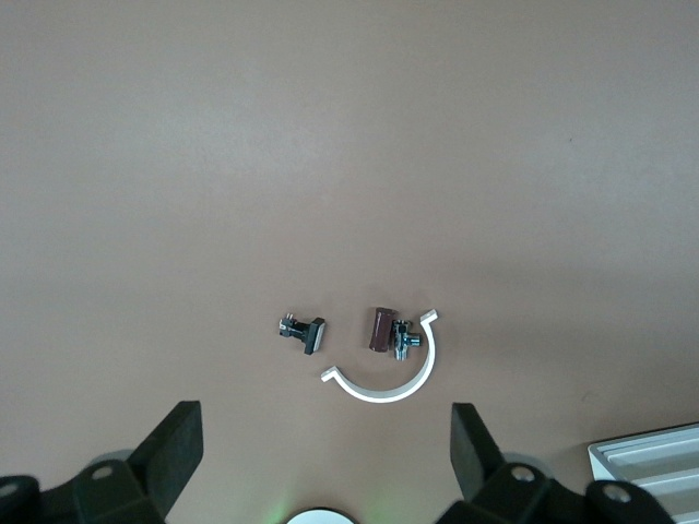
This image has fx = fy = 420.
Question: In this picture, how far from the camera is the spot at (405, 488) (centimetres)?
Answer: Approximately 67.9 cm.

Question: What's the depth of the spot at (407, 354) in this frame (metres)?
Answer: It's 0.642 m away.

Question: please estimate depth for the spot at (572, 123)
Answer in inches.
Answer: The spot at (572, 123) sits about 22.8 in away.

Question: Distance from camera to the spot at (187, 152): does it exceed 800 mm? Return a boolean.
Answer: false

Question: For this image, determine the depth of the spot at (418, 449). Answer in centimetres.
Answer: Looks like 66.7 cm.

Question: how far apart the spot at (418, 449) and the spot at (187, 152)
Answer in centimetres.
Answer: 57.2 cm or so.

